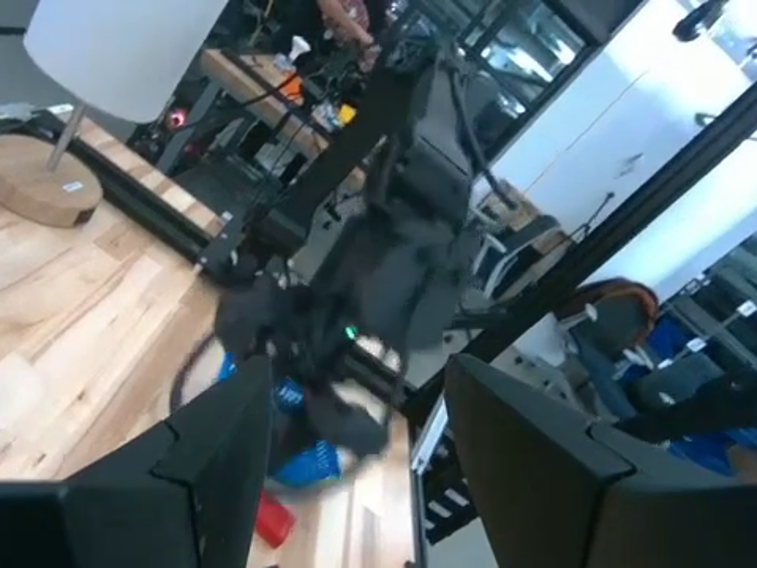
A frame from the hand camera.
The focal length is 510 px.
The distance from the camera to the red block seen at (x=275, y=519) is 503 mm.
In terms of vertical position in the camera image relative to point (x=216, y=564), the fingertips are further up.
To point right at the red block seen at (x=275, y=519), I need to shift 54 mm left and 330 mm down.
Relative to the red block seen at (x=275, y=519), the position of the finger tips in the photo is higher.
